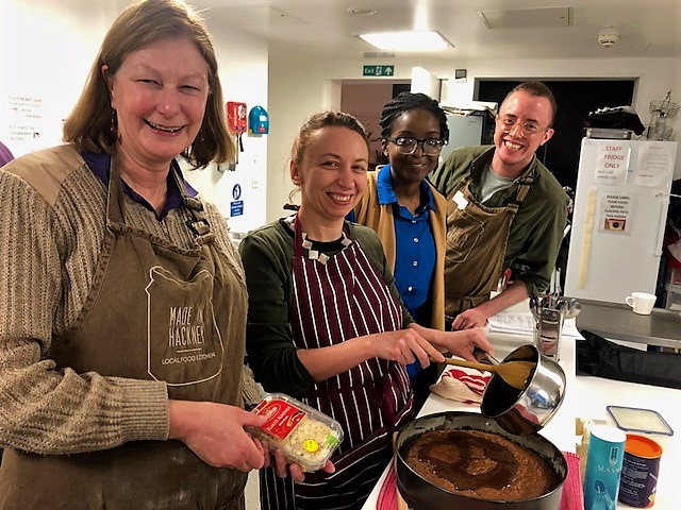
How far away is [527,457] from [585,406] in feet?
2.04

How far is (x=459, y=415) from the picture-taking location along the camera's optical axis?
112 centimetres

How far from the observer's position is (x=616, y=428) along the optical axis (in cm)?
112

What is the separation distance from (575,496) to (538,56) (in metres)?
4.77

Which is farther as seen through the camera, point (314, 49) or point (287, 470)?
point (314, 49)

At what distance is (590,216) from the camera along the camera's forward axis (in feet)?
13.4

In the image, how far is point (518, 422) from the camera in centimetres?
104

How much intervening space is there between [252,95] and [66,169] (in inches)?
146

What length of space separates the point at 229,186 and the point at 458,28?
1.96 m

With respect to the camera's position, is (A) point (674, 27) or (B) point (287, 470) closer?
(B) point (287, 470)

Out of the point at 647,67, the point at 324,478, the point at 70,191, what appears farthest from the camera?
the point at 647,67

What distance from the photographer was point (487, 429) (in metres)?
1.11

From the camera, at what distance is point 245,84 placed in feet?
14.0

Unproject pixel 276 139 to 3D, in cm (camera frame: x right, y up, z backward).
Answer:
(-71, 127, -616)

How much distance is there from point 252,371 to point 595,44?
4.12 meters

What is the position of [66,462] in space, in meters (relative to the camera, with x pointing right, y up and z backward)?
(-0.40, -0.31, -0.83)

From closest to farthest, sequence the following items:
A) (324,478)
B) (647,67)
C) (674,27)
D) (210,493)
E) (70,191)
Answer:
(70,191), (210,493), (324,478), (674,27), (647,67)

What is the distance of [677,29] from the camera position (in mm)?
3580

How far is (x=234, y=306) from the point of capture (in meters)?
1.04

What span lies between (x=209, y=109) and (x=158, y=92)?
210mm

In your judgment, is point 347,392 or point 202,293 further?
point 347,392

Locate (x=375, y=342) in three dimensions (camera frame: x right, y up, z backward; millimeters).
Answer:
(71, -180, -1149)

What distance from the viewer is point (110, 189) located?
0.89m
